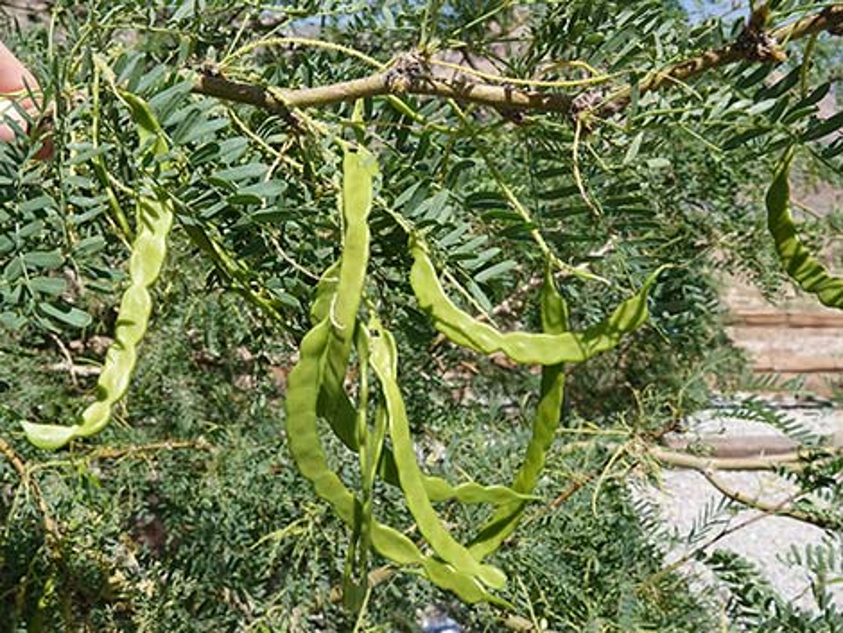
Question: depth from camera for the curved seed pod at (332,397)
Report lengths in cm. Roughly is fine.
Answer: The curved seed pod at (332,397) has a depth from the camera of 60 cm.

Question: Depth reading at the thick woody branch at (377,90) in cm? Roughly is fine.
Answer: In this image, the depth of the thick woody branch at (377,90) is roughly 65 cm.

